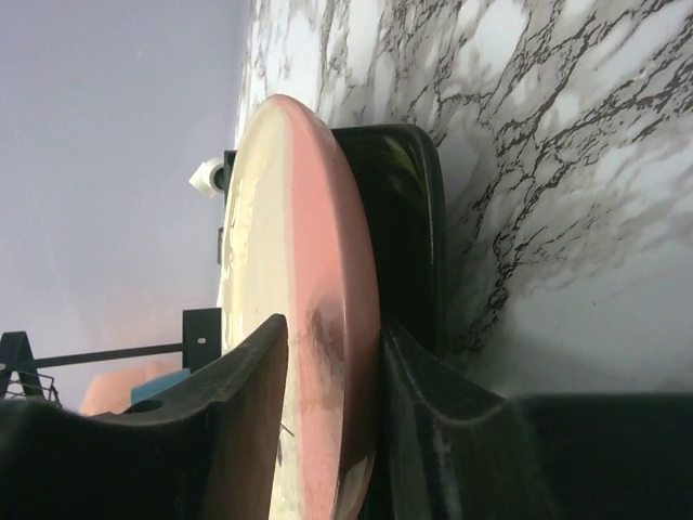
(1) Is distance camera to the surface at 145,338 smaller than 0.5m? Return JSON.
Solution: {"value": false}
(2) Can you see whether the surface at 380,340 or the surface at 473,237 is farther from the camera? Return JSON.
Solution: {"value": "surface at 473,237"}
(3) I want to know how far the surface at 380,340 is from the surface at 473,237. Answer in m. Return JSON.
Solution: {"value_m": 0.052}
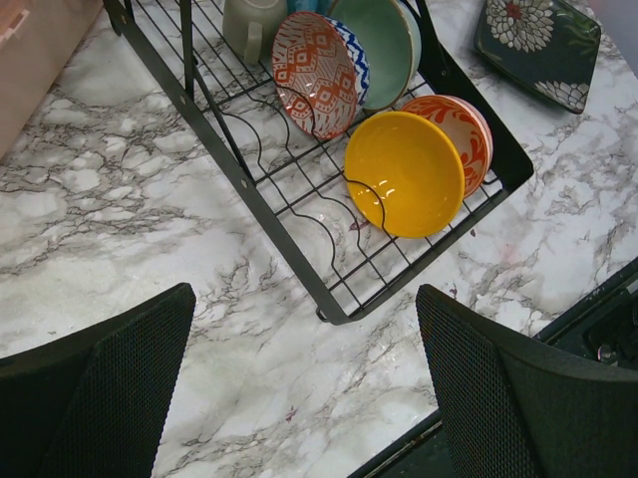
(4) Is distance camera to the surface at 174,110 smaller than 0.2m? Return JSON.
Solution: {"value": false}
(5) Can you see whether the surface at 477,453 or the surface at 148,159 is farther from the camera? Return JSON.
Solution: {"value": "surface at 148,159"}
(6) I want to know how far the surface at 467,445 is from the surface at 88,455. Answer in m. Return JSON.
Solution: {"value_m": 0.088}
